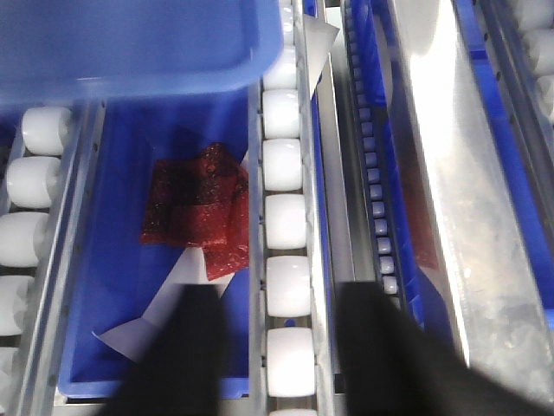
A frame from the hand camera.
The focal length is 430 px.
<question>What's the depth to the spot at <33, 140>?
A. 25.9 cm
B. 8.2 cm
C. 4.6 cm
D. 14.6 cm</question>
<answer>A</answer>
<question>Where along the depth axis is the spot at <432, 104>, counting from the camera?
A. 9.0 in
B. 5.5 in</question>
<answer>A</answer>
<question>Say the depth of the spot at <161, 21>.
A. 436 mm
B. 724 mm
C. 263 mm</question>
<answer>C</answer>
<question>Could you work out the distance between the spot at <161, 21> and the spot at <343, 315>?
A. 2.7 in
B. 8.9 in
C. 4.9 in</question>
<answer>B</answer>
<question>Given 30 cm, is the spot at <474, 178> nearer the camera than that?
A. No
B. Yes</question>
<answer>B</answer>
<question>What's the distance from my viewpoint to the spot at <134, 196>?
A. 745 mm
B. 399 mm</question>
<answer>A</answer>
